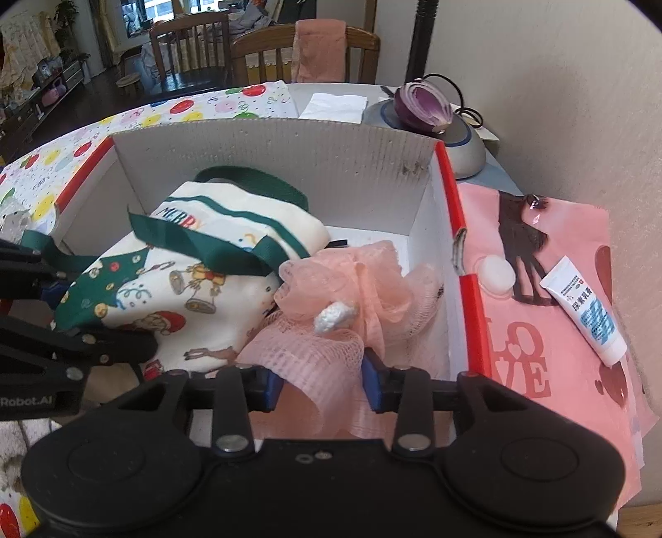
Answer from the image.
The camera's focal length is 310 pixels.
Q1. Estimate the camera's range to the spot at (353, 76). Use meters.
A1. 0.865

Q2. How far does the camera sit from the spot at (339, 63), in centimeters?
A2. 76.8

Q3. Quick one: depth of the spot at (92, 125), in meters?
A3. 0.423

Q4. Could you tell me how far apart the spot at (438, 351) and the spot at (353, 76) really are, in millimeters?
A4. 1014

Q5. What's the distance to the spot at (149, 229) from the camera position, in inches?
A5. 6.2

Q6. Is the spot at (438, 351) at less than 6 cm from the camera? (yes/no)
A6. No.

